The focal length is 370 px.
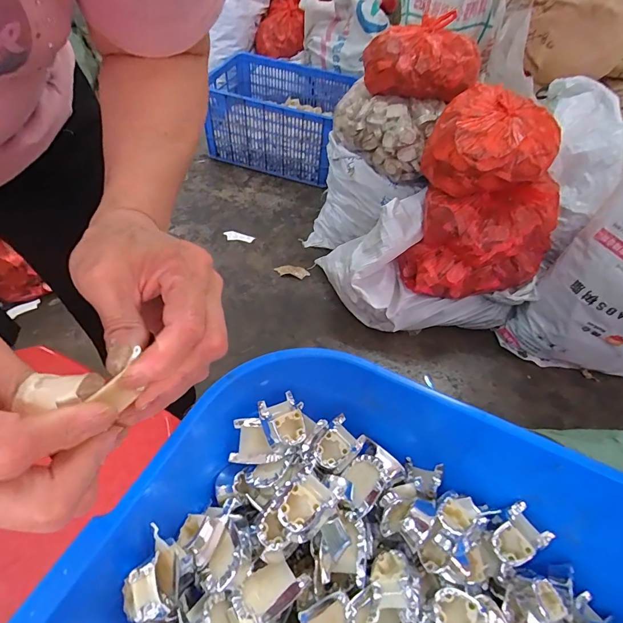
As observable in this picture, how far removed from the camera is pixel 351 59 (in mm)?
1647

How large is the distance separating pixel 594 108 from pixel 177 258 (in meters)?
1.30

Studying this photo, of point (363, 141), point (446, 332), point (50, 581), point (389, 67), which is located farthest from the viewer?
point (446, 332)

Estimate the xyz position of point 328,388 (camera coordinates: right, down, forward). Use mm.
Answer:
(18, 80, 389)

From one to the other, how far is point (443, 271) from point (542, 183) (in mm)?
327

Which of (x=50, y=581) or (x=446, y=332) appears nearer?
(x=50, y=581)

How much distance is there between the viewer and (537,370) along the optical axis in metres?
1.10

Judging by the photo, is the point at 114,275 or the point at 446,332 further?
the point at 446,332

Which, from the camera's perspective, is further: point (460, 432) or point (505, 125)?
point (505, 125)

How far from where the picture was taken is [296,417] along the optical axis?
35.0 cm

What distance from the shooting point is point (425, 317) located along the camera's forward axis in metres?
1.10

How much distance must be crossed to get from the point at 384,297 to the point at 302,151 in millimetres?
809

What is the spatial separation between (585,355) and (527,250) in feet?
1.08

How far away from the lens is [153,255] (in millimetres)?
191

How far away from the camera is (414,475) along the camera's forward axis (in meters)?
0.38

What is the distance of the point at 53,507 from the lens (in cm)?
13.6

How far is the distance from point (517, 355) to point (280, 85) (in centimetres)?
163.0

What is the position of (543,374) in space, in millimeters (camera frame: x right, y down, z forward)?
(688, 187, 1098)

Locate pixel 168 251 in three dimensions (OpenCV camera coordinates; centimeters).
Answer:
(-7.4, -3.1, 19.0)

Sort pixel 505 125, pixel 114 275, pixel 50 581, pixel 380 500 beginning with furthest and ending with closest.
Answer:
1. pixel 505 125
2. pixel 380 500
3. pixel 50 581
4. pixel 114 275

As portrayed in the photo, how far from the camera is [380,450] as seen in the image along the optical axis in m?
0.38

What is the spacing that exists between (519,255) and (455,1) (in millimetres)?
816

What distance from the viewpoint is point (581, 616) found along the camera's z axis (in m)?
0.34
